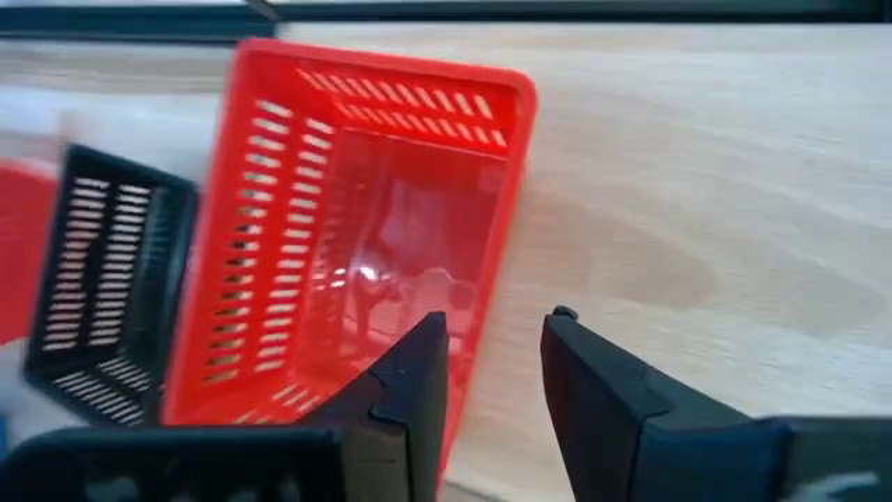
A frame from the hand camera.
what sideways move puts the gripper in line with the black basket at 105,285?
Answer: Left 251 mm.
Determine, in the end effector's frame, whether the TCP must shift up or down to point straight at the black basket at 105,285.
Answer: Down.
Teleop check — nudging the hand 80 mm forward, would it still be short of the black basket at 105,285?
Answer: Yep.
